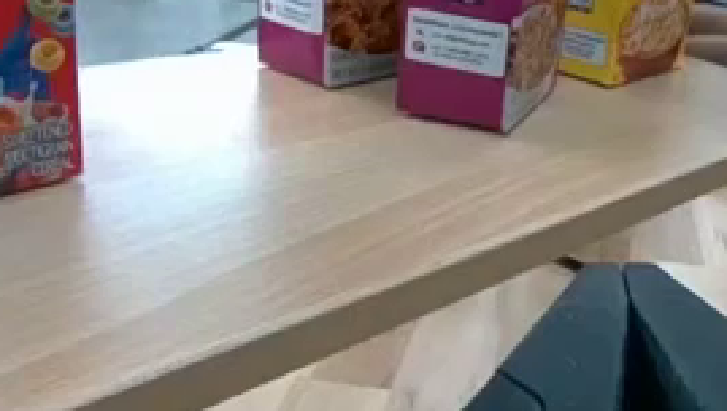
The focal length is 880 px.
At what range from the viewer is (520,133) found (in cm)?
30.8

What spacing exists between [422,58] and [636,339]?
0.743ft

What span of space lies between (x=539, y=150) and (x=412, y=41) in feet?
0.186

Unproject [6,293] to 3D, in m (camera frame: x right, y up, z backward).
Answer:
(-0.071, -0.017, -0.199)

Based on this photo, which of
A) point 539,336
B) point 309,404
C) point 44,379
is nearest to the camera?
point 539,336

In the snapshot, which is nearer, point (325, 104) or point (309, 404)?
point (325, 104)

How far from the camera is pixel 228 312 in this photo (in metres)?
0.195

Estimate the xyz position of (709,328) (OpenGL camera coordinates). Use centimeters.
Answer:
(3.3, -1.2, -8.0)

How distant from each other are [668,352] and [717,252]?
0.516m

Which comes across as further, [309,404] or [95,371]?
[309,404]

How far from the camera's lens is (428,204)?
249 millimetres

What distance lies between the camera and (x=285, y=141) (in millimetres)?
288

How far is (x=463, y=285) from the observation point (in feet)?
0.733

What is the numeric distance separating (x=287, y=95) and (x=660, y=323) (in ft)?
0.853

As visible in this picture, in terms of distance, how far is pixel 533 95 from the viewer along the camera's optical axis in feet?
1.066

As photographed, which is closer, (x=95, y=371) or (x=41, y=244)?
(x=95, y=371)

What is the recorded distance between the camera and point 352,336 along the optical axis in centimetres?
20.4

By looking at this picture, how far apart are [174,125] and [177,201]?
2.31 inches

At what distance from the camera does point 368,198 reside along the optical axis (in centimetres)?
25.1

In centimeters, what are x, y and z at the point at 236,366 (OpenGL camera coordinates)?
(-2.4, -3.2, -18.6)

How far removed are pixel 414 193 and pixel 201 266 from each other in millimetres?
69

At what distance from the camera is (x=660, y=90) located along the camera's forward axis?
0.368 meters

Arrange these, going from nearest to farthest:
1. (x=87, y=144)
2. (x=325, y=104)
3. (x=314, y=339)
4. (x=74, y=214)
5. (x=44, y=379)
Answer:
1. (x=44, y=379)
2. (x=314, y=339)
3. (x=74, y=214)
4. (x=87, y=144)
5. (x=325, y=104)
